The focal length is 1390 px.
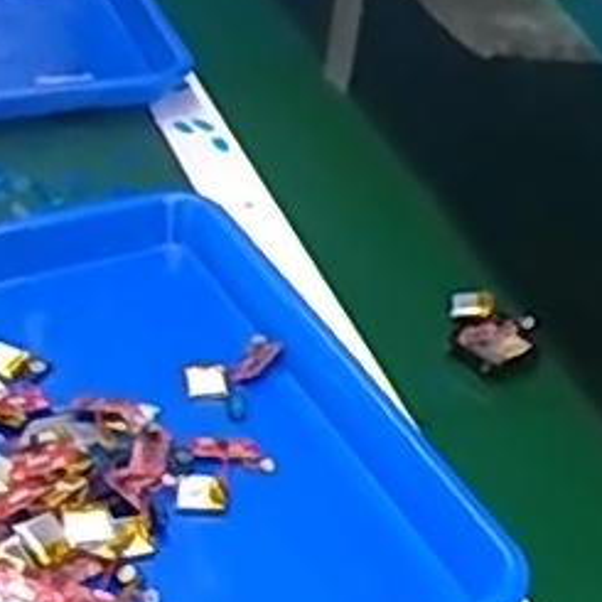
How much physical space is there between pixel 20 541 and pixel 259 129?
1.01 meters

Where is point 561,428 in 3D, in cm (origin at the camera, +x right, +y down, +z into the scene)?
(12.4, 6.1, 65.2)

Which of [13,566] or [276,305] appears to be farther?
[276,305]

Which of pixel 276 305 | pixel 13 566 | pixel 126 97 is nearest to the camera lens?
pixel 13 566

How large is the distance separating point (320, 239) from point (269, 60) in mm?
349

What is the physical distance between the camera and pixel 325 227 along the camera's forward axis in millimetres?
1688

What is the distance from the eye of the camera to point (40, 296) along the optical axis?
71.4cm

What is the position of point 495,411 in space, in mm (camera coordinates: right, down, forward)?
(94, 54, 670)

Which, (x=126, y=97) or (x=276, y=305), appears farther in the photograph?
(x=126, y=97)

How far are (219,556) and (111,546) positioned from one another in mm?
47

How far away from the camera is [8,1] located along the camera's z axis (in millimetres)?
1059

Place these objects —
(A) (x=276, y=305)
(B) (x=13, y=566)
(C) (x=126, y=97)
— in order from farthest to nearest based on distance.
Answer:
(C) (x=126, y=97)
(A) (x=276, y=305)
(B) (x=13, y=566)

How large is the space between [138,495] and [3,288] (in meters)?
0.17

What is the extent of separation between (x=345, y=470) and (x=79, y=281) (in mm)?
198

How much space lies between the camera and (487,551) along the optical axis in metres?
0.54

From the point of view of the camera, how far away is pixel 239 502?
0.59 metres

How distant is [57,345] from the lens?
70.5 centimetres

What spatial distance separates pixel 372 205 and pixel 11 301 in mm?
1007

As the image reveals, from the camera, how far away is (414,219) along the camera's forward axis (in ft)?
5.63

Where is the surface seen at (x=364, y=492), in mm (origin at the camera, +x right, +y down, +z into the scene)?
(27, 82, 588)

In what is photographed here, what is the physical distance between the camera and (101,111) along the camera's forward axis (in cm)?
85.7

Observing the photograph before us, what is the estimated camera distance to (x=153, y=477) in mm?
591
